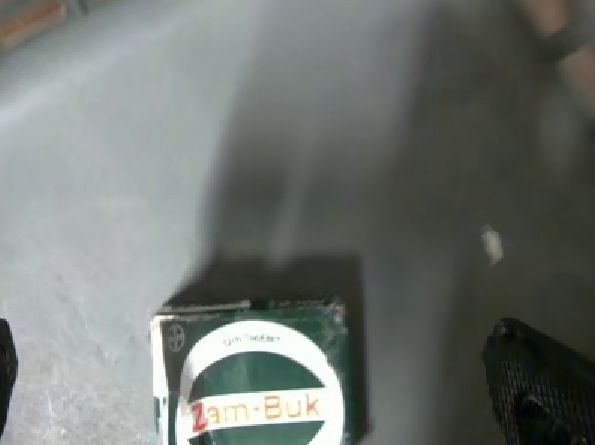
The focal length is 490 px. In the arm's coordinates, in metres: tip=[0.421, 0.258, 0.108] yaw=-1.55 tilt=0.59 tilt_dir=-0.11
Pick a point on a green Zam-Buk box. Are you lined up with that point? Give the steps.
Green Zam-Buk box: at (251, 360)
Spot straight below the gripper: (227, 308)
Gap right in the picture ≈ 0.008 m
Gap up in the picture ≈ -0.015 m
Picture right, in the arm's axes = (cos(yaw), sin(yaw)) = (cos(-1.55), sin(-1.55)) = (0.021, -1.000)
Picture up, in the arm's axes = (-sin(yaw), cos(yaw)) = (1.000, 0.021)
Move = gap right · picture right + gap up · picture up = 0.008 · (0.021, -1.000) + (-0.015) · (1.000, 0.021) = (-0.015, -0.008) m
Target = tip + move = (0.421, 0.258) + (-0.015, -0.008) = (0.406, 0.250) m
Length of the move = √((-0.015)² + (-0.008)²) = 0.017 m
Lined up (within 0.02 m)? 0.017 < 0.02, so yes
